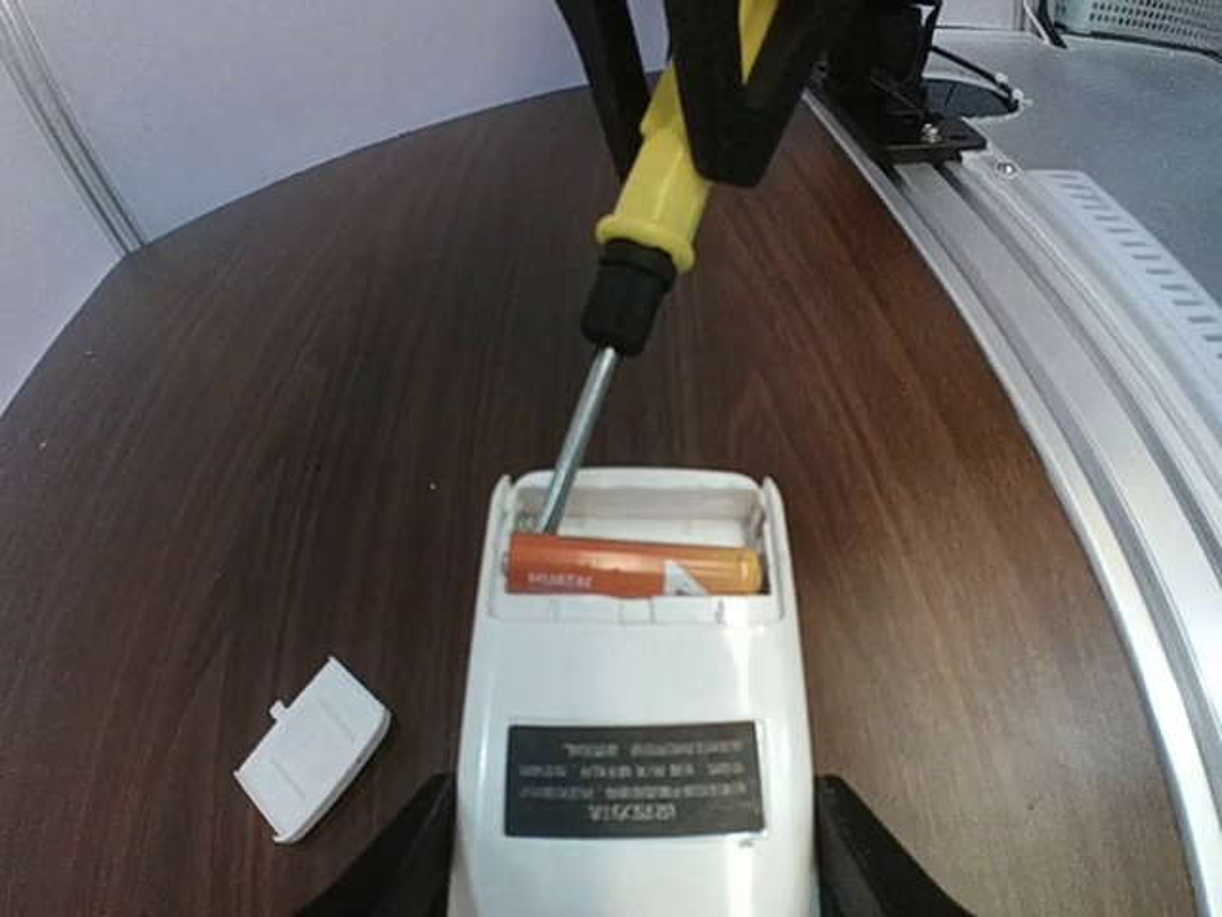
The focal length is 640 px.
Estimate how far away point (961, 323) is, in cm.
21.0
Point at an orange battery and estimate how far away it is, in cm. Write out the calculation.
Position in the image: (554, 564)
Endpoints: (509, 562), (762, 572)
Apparent size = sqrt((762 - 509)^2 + (572 - 562)^2) = 253 px
Physical size ≈ 4.3 cm
Depth = focal length * physical size / apparent size = 640 * 4.3 / 253 = 10.9 cm
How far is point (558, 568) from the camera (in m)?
0.10
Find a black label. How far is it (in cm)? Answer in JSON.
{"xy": [583, 782], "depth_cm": 8.4}
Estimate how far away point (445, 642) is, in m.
0.17
